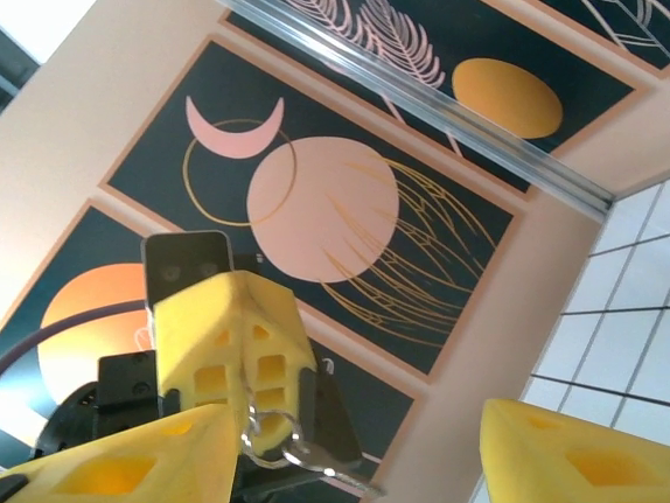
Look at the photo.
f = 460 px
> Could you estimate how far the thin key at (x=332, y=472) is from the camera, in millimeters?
Looks like 178mm.
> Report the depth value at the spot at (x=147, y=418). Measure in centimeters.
18.7cm or so.
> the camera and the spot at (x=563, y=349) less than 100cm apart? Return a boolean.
True
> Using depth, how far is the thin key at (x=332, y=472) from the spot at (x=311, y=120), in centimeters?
They're about 68.7cm apart.
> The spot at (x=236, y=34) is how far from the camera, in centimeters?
About 81.2cm from the camera.
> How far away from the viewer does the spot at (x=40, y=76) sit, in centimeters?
79.0cm.
